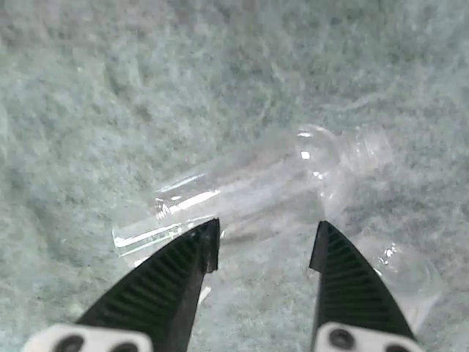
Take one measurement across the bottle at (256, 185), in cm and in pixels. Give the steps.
True size ≈ 13.4 cm
Edges: (113, 222), (391, 151)
Size in the image = √((391 - 113)² + (222 - 151)²) = 287 px
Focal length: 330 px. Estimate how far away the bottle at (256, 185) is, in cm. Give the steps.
Depth = focal length × true size / size in the image = 330 × 13.4 / 287 = 15.4 cm
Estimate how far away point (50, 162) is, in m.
0.145
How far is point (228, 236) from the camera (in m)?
0.166
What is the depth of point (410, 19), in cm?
12.6
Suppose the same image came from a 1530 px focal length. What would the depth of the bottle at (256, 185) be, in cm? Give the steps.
Depth = focal length × true size / size in the image = 1530 × 13.4 / 287 = 71.4 cm
